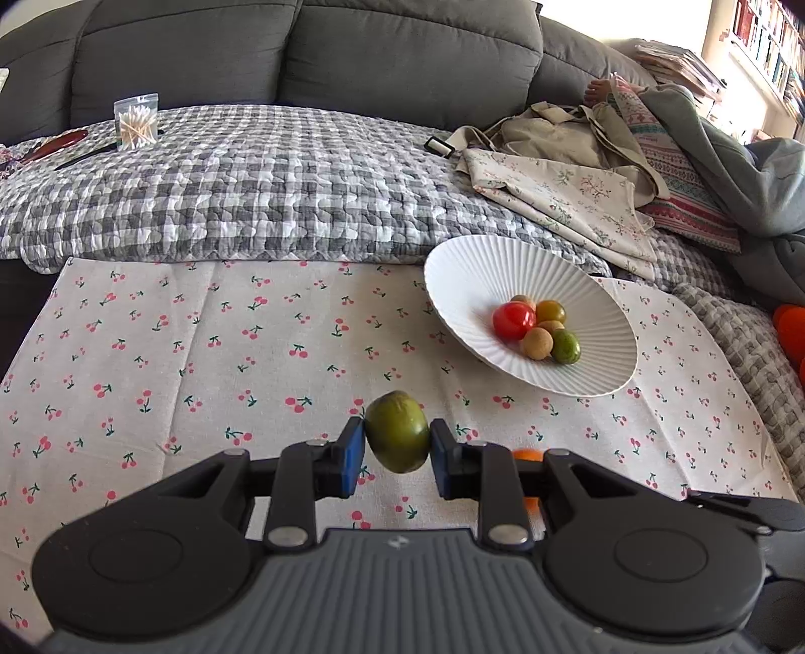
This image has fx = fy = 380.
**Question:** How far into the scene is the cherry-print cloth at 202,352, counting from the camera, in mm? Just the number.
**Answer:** 260

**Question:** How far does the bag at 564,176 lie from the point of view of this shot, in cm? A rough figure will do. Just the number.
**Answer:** 55

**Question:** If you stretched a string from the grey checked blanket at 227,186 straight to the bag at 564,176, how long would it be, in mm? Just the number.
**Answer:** 518

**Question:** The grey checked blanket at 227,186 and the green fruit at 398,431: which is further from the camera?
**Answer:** grey checked blanket

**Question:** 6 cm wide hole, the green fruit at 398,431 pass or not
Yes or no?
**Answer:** yes

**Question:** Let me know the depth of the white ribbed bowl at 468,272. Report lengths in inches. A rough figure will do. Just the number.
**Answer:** 14

